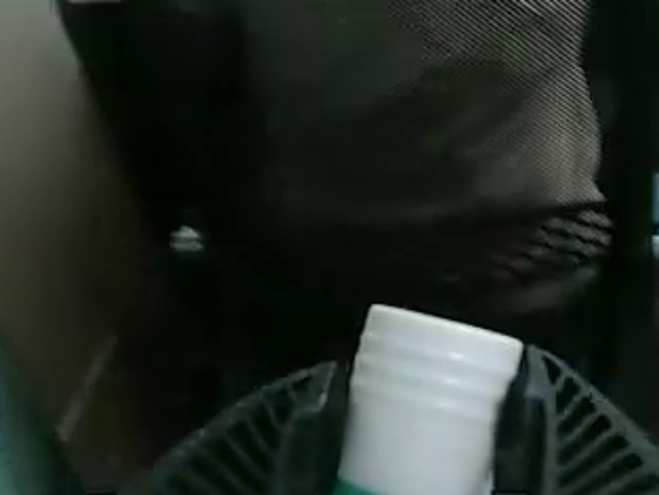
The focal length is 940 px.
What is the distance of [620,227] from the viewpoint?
853 millimetres

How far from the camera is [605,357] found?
0.919 m

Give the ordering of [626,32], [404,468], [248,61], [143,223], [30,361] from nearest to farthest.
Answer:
[404,468] < [626,32] < [248,61] < [30,361] < [143,223]

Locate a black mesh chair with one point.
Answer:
[380,89]

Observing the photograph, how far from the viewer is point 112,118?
1.679 meters

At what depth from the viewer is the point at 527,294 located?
37.65 inches

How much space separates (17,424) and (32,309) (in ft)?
0.526

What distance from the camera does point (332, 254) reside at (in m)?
0.935

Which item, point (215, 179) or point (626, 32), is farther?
point (215, 179)

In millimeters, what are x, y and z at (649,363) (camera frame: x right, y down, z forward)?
(316, 116, 910)

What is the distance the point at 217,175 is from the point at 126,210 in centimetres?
79.1

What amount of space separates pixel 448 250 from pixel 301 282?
5.99 inches

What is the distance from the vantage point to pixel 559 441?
107 millimetres

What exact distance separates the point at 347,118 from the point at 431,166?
9.8 cm

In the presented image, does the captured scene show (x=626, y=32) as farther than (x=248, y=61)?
No

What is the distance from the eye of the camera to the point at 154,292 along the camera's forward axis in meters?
1.747

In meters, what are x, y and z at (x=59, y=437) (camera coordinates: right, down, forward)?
(-0.390, 0.277, 1.449)

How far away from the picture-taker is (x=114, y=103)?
1.660 meters
